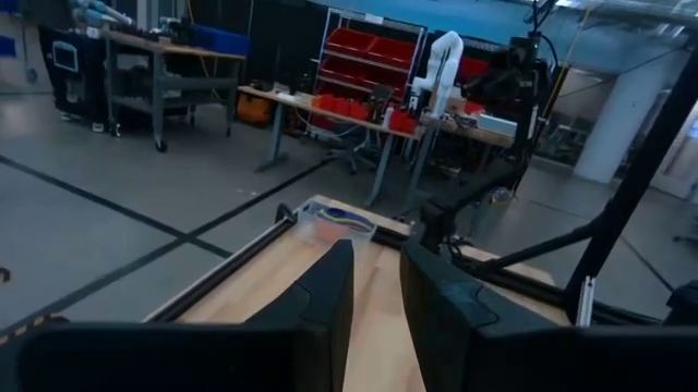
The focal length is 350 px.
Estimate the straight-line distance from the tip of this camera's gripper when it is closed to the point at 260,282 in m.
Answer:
0.65

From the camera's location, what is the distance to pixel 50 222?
2.15 meters

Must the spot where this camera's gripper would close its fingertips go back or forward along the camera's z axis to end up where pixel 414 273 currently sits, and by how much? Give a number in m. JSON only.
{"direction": "back", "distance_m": 0.017}

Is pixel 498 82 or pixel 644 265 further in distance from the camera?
pixel 644 265

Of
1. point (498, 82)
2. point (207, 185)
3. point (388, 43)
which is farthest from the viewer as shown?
point (388, 43)

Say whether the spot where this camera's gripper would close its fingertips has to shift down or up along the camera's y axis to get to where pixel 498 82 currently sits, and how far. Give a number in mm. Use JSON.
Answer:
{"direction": "up", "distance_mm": 279}

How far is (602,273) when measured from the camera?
3.23 m

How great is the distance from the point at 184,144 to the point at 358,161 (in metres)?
2.00

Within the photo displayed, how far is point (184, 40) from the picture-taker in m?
3.75

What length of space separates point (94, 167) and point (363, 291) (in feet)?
10.29

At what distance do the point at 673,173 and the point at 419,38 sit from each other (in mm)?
4095

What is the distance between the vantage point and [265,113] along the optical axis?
191.87 inches

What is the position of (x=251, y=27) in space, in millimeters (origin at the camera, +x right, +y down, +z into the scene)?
(-1385, -2380, 4853)

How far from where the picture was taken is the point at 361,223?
0.91m

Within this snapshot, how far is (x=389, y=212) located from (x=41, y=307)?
2.48m

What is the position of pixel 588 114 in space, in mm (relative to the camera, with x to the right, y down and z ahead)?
(3244, -1163, 4791)

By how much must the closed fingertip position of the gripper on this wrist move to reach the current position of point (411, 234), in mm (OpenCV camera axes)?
(167, 84, 934)

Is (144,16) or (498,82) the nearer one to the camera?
(498,82)

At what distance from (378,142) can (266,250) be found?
10.924 ft

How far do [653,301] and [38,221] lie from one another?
4602 mm

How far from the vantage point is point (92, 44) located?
346.1cm

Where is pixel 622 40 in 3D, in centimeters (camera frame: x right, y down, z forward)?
(355.5, -208.9, 458.7)

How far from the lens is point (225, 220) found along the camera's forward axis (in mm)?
2642

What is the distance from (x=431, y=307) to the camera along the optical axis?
0.263 feet

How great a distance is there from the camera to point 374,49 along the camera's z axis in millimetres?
4574

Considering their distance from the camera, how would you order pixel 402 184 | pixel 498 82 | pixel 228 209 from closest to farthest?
pixel 498 82
pixel 228 209
pixel 402 184

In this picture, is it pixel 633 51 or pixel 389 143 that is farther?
pixel 633 51
